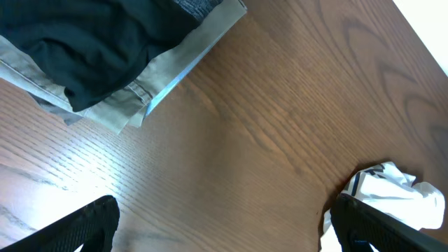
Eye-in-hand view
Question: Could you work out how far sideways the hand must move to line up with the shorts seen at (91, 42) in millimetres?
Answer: Left by 118mm.

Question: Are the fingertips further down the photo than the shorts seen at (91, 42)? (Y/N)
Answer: Y.

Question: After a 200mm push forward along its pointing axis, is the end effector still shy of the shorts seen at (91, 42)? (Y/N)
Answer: N.

